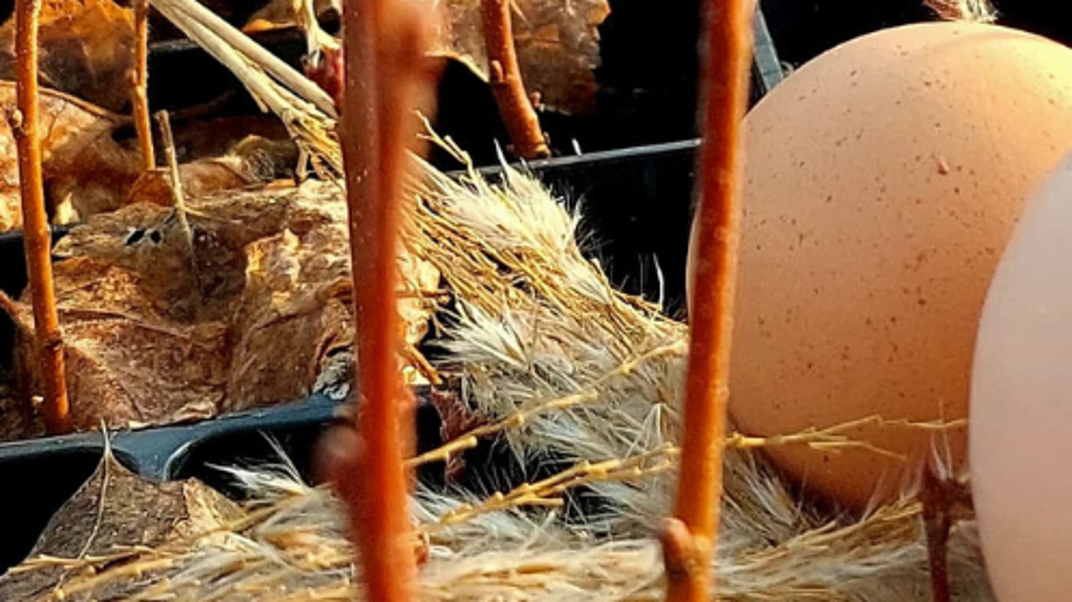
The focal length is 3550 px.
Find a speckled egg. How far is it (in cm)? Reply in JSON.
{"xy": [889, 234], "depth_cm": 33.4}
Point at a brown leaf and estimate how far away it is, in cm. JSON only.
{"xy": [538, 39], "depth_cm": 47.3}
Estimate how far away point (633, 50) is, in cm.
49.1
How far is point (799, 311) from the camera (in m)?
0.337
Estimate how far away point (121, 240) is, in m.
0.425
